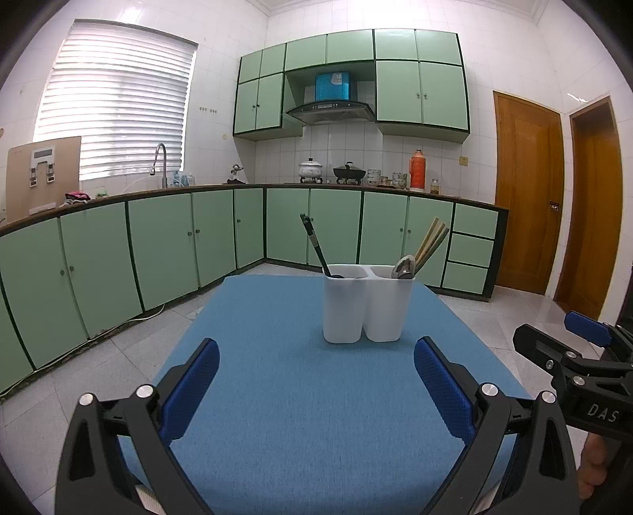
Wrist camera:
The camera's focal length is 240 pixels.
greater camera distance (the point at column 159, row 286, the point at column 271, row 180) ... The point at column 271, row 180.
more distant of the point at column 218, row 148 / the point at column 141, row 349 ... The point at column 218, row 148.
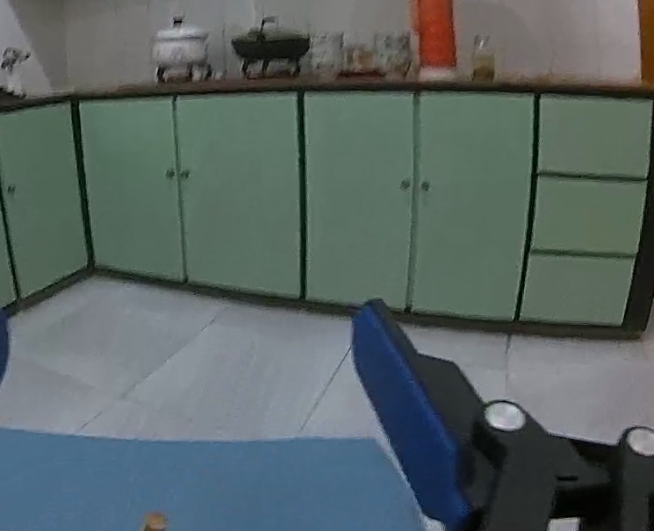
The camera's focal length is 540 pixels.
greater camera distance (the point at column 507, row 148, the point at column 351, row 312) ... The point at column 351, row 312.
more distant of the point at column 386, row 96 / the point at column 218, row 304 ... The point at column 218, row 304.
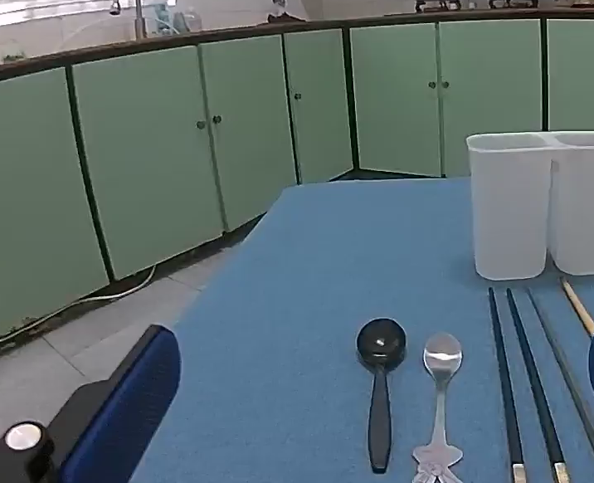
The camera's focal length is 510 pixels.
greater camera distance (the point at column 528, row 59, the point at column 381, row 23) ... The point at column 381, row 23.
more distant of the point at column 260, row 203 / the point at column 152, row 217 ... The point at column 260, row 203.
